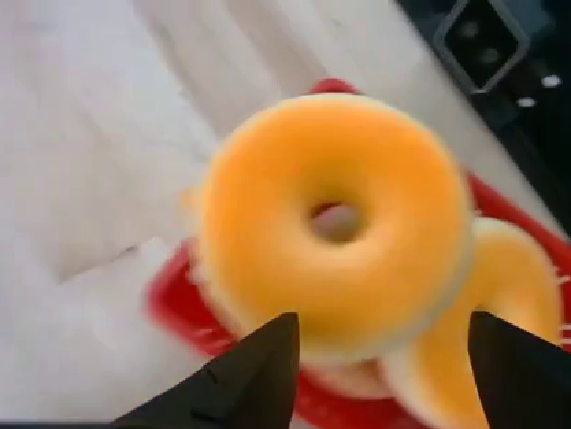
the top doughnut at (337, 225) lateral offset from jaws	Left 13 millimetres
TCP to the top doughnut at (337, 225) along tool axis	27 millimetres
